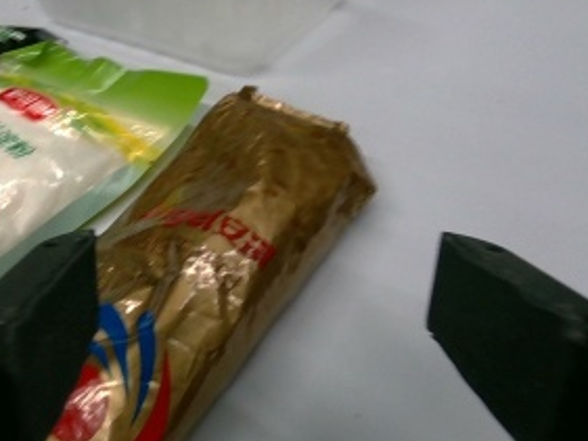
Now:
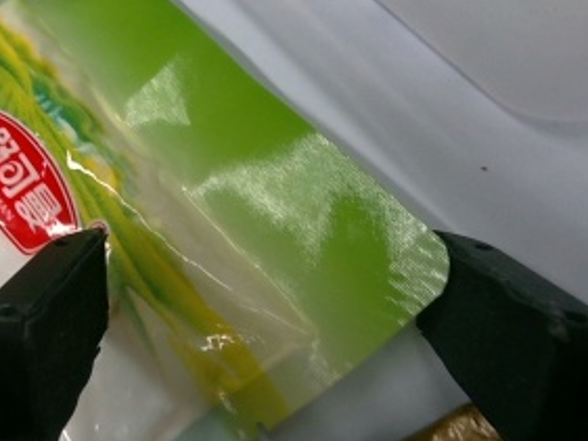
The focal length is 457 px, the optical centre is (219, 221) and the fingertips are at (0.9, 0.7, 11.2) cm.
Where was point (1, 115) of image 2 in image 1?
[17, 87]
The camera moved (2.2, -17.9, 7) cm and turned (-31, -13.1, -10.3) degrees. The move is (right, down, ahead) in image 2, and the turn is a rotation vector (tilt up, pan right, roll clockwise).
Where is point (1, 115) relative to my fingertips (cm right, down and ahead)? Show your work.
In image 1: (17, 87)
Lens distortion: small
Corrected for the turn = (17, 87) rotated by (31, 13.1, 10.3) degrees = (140, -287)
Parallax in y = -287 - 115 = -402 px
Pixels from centre = -287 - 221 = -508 px
Depth = (focal length * move down - pixels from centre * move ahead) / parallax = (457 * (-17.9) - (-508) * 7) / (-402) = (-8180.3 - (-3556)) / (-402) = -4624.3 / (-402) = 11.5 cm
Right of the camera = (x - centre x) * depth / focal length = (1 - 219) * 11.5 / 457 = -5.5 cm
Down from the camera = (y - centre y) * depth / focal length = (115 - 221) * 11.5 / 457 = -2.7 cm
Offset = (right, down, depth) - fingertips = (-5.5, -2.7, 11.5) - (0.9, 0.7, 11.2) = (-6.4, -3.4, 0.3) cm
Between the fingers? no
